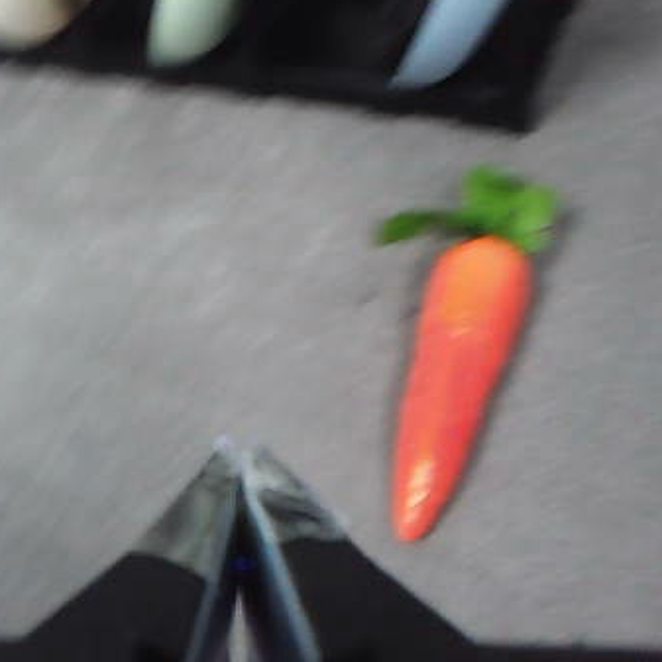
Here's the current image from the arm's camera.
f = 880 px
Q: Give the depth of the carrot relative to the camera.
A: The carrot appears at a camera distance of 38.9 cm.
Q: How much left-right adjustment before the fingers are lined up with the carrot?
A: For the fingers to line up with the carrot, the hand should shift 10.4 cm right.
